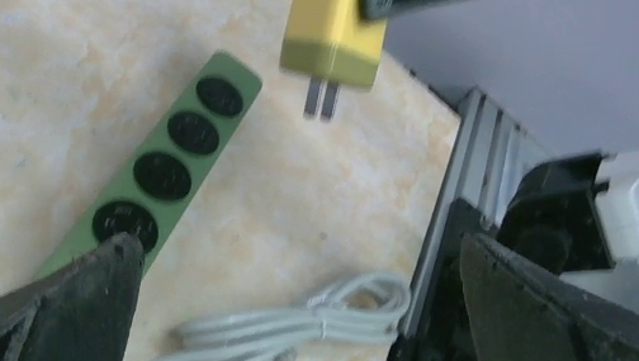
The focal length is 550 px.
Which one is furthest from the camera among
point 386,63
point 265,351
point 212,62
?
point 386,63

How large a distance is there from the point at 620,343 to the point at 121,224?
26.9 cm

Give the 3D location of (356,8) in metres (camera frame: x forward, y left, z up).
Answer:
(0.216, -0.015, 0.068)

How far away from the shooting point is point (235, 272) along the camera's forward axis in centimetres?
36.3

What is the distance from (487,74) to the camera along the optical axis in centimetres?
69.6

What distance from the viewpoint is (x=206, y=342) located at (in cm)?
29.1

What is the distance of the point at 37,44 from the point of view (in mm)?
365

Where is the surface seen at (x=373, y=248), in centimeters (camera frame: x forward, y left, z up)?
(45.0, -4.4, -5.6)

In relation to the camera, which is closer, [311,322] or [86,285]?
[86,285]

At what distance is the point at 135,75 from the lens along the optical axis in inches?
15.77

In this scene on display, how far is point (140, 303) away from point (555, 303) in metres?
0.267

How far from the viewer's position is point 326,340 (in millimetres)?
377

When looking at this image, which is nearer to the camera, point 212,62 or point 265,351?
point 265,351

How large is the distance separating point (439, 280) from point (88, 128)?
29.6 cm

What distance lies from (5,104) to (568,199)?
0.364 m

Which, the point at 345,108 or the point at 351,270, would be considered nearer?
the point at 351,270

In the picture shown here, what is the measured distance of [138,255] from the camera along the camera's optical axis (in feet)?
0.482

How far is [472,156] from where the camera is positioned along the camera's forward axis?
61.2cm

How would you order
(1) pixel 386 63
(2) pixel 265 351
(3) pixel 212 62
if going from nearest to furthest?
(2) pixel 265 351 < (3) pixel 212 62 < (1) pixel 386 63

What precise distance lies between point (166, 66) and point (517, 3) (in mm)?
419

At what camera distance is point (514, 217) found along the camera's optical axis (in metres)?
0.390

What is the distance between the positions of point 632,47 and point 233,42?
1.461 feet

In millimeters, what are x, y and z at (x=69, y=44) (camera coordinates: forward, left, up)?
(380, 178, 96)
